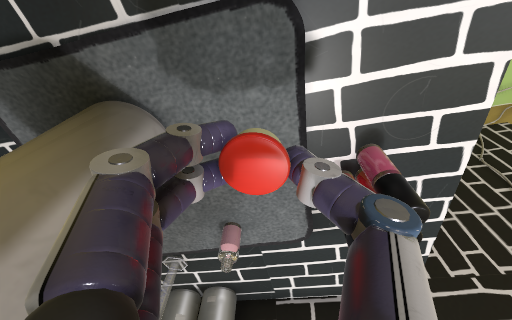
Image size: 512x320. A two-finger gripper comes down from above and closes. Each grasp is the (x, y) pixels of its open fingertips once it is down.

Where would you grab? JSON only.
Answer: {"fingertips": [[213, 242], [246, 246]]}

